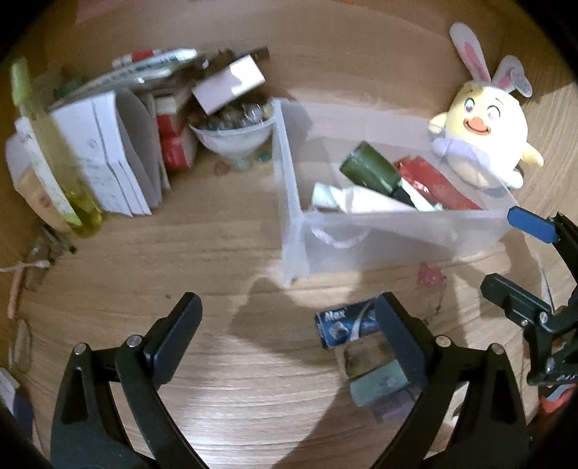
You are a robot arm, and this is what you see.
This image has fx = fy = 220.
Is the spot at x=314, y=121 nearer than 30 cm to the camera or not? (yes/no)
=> yes
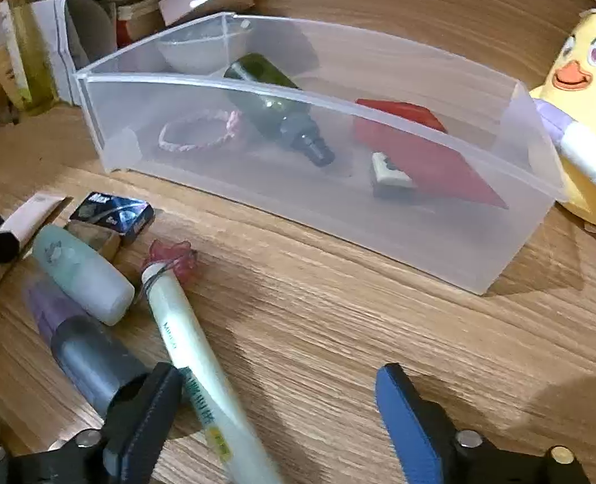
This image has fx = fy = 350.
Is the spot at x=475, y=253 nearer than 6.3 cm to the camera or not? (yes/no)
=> no
